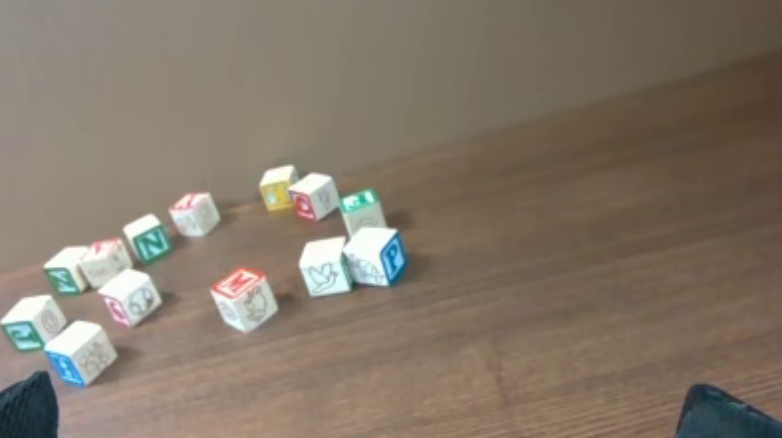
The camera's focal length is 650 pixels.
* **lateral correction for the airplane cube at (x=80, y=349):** Left.
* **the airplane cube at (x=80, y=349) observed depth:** 43 cm.
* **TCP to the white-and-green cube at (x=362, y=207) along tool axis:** 38 cm.
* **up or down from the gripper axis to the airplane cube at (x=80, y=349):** Down.
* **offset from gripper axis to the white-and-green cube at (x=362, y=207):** Left 1 cm, down 16 cm.
